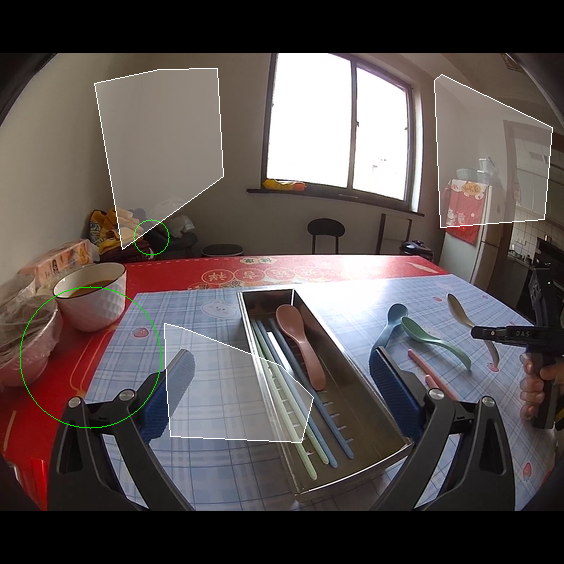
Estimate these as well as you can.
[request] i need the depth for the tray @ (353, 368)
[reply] 19.1 centimetres.
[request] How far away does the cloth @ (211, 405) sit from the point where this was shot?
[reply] 18.2 centimetres.
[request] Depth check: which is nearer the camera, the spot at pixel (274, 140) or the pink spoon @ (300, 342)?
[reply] The pink spoon @ (300, 342).
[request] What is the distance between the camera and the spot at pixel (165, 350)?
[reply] 24.3 centimetres.
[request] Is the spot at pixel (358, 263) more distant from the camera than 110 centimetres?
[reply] No.
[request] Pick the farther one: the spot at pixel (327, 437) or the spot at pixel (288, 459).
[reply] The spot at pixel (327, 437).
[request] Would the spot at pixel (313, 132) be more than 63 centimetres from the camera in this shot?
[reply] Yes.
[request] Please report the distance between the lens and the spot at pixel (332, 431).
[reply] 16.1 centimetres.
